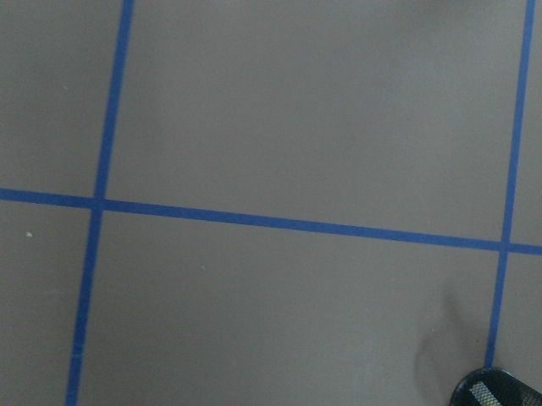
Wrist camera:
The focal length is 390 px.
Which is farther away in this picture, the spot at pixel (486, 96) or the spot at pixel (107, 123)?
The spot at pixel (486, 96), it's more distant.
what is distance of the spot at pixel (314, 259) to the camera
About 37.1 cm from the camera.
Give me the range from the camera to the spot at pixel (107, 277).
Its depth is about 34.3 cm.
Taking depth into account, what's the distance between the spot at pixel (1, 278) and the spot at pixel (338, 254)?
Roughly 29.6 cm.
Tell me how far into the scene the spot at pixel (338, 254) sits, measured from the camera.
37.4 cm.
